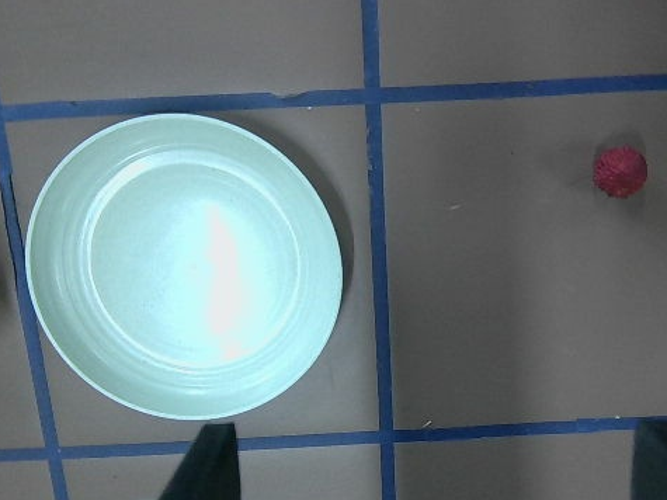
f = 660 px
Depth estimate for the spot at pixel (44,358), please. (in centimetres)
47.2 centimetres from the camera.

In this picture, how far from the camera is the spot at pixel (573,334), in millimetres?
Around 448 millimetres.

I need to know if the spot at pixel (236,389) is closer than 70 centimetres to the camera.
Yes.

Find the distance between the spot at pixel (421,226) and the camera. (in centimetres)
Its depth is about 43.8 centimetres.

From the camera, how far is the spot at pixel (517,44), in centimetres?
The depth is 40.9 centimetres.

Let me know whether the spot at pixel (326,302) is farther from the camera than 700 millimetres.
No.

